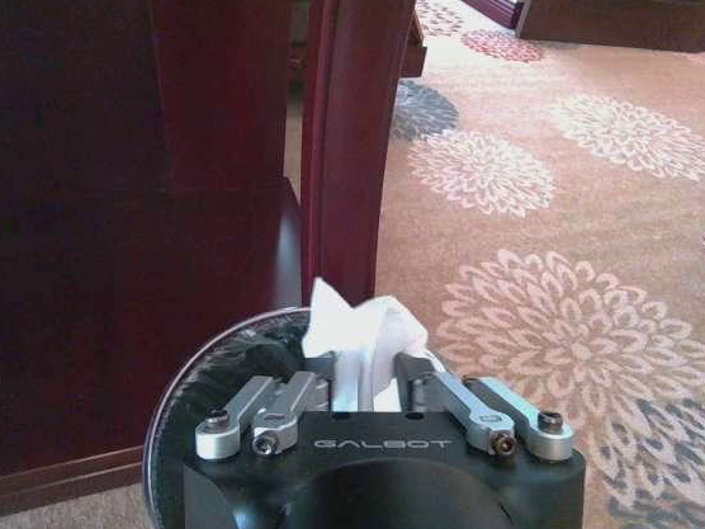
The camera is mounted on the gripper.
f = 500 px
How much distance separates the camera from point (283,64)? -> 27.5 inches
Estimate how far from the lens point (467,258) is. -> 34.3 inches
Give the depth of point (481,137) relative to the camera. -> 47.5 inches
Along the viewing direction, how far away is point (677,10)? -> 71.1 inches
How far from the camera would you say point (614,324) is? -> 31.4 inches
